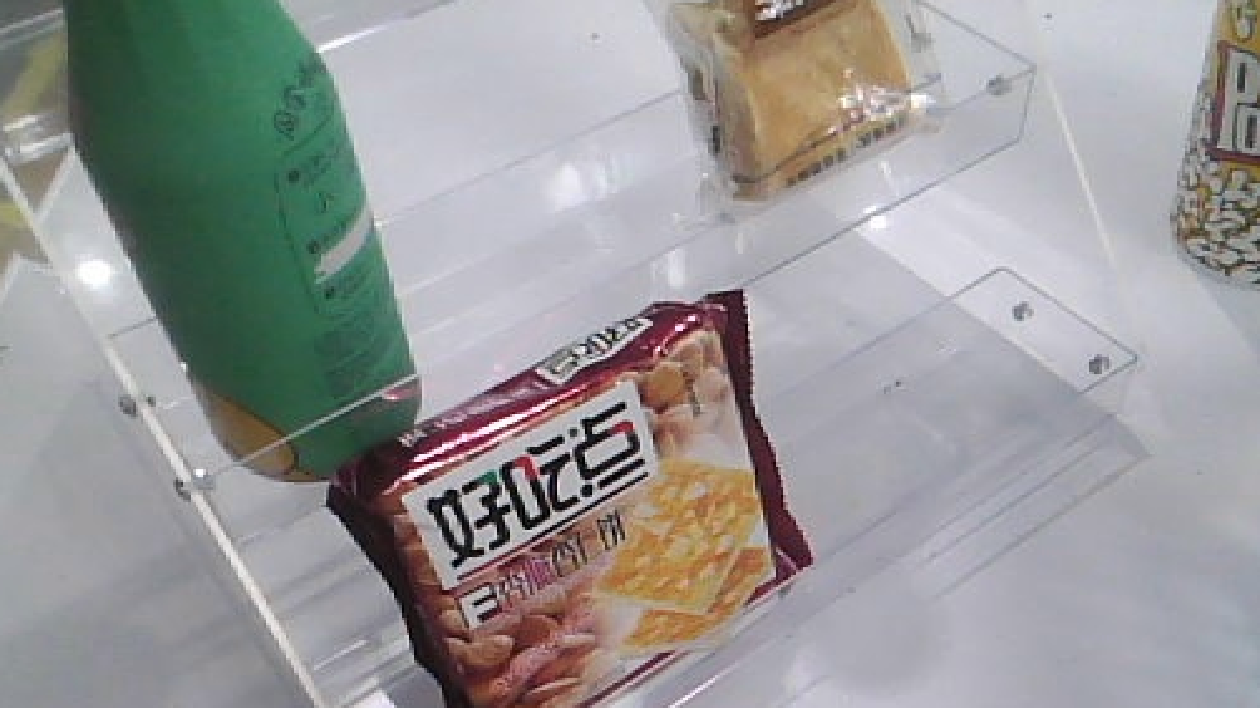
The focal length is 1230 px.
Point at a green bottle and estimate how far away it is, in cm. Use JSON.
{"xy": [209, 129], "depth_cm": 29.7}
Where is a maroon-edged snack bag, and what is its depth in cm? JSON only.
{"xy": [573, 531], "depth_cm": 38.4}
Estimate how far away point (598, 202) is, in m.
0.64
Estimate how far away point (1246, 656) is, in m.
0.45
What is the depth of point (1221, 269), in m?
0.58
